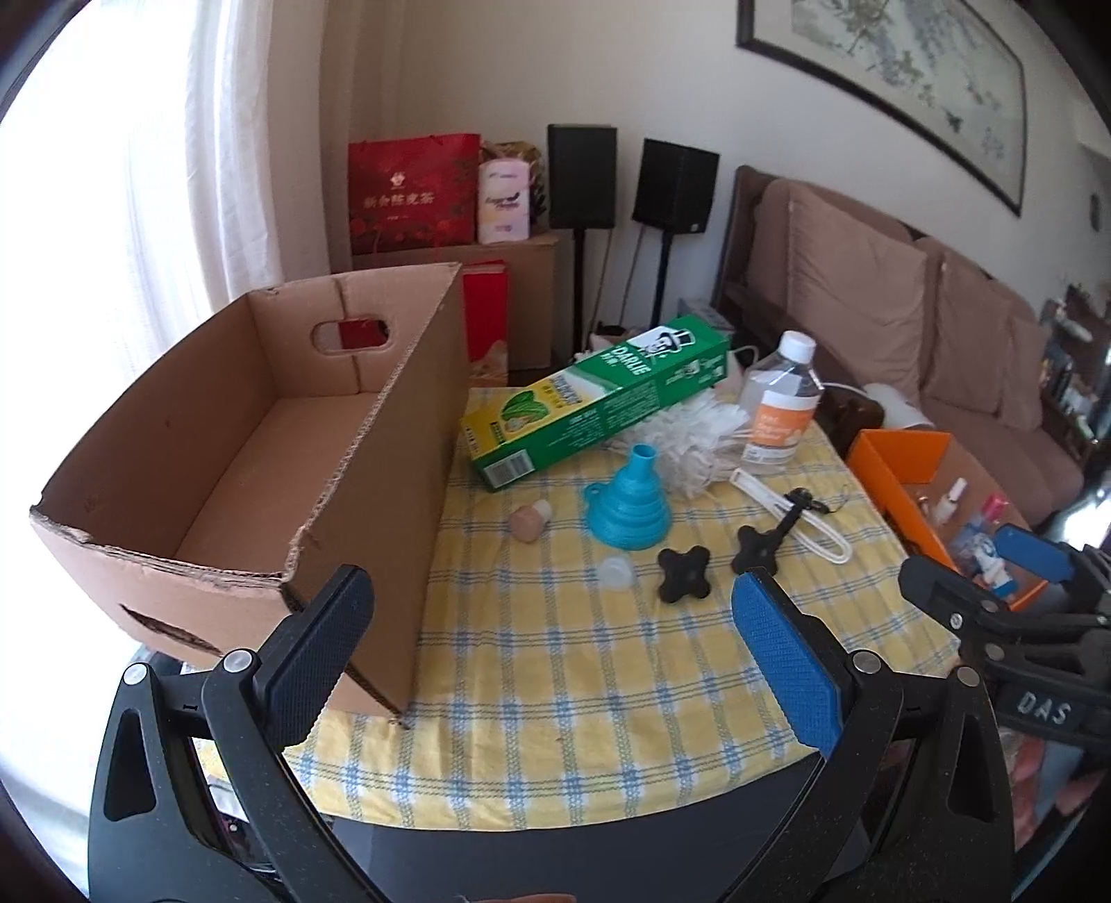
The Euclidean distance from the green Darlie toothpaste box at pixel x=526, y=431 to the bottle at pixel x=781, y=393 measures 21.2 cm.
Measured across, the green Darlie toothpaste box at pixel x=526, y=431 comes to 6.9 cm.
